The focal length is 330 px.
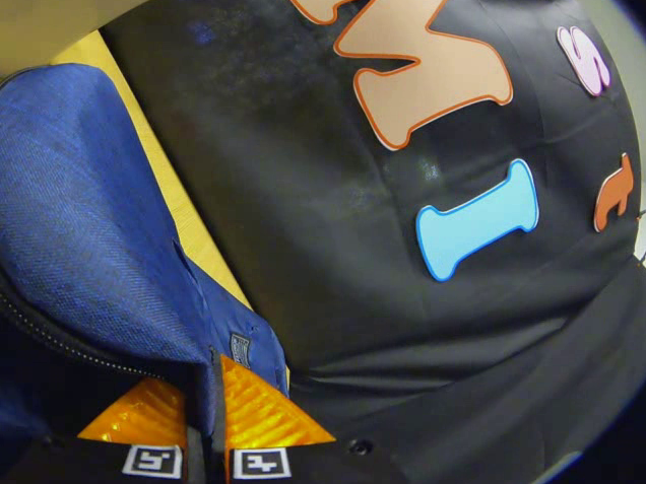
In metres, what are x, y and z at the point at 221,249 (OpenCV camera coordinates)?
(-0.174, 0.015, 0.546)

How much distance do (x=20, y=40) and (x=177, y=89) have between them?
33.9 cm

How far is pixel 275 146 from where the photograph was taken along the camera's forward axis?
0.49m

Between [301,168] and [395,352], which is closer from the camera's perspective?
[301,168]

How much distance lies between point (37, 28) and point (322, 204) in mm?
468

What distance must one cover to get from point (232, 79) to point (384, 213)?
1.146ft

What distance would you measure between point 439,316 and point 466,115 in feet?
1.42

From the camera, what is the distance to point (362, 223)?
0.55m

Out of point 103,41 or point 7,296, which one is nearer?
point 7,296

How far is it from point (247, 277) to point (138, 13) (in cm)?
59.8

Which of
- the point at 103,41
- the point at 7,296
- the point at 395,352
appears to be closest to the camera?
the point at 7,296

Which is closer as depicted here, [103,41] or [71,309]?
[71,309]

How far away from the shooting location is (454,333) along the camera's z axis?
672 mm

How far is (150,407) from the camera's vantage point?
79 mm

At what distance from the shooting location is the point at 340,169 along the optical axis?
508 millimetres

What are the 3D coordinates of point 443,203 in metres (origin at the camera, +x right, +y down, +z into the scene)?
(0.218, -0.071, 0.551)

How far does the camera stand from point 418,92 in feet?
1.50

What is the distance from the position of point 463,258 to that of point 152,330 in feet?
2.01

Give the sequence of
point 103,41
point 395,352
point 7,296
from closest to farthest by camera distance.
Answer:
point 7,296, point 103,41, point 395,352

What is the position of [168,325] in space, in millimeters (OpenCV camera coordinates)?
(-44, 29, 86)

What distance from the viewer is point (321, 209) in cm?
53.2

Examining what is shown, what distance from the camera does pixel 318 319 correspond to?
2.039 ft

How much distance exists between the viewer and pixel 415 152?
507mm
